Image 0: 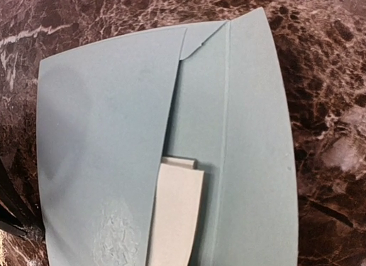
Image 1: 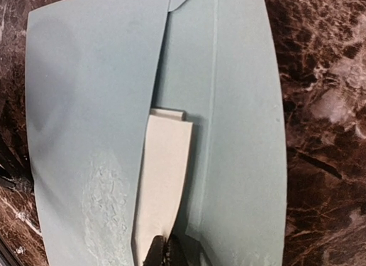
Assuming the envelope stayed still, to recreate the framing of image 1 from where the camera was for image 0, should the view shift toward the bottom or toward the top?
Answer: toward the bottom
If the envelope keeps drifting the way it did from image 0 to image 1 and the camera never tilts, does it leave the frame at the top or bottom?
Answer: top
